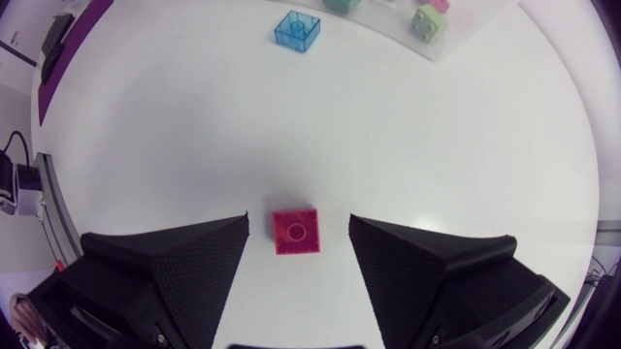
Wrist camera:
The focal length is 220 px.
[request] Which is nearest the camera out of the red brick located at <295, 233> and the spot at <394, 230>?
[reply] the spot at <394, 230>
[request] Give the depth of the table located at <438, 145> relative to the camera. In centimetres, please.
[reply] about 17.3 cm
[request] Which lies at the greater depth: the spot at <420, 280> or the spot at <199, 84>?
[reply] the spot at <199, 84>
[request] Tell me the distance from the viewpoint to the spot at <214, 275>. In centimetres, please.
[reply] about 7.4 cm
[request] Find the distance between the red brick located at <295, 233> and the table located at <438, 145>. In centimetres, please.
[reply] about 14.6 cm
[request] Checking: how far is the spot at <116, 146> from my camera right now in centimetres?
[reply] about 19.2 cm
